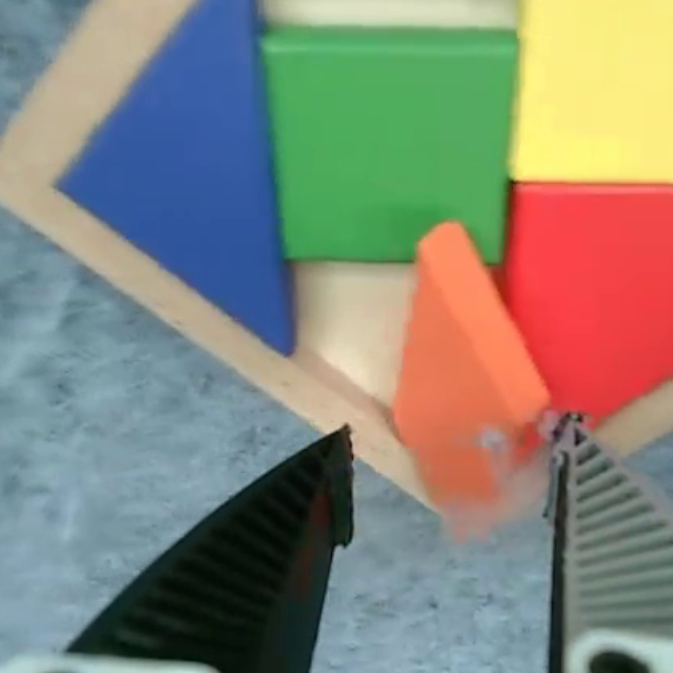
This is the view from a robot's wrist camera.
With the camera looking straight north, which compass direction, west or east, leads from the red triangle near 632,280 toward the green square? Answer in JSON. Answer: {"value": "west"}
Dragging a cursor across the photo from the right edge to the left edge, which would it pass first, the green square or the red triangle near 632,280? Answer in JSON. Answer: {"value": "the red triangle"}
